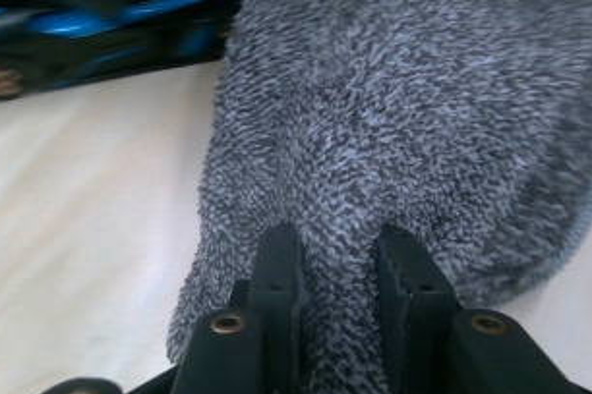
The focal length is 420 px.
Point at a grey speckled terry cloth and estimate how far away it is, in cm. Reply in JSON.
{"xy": [428, 116], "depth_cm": 9.9}
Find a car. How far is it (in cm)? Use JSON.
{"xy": [10, 49], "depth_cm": 13.4}
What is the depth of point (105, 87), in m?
0.155
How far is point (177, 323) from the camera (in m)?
0.110
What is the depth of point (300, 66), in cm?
11.1
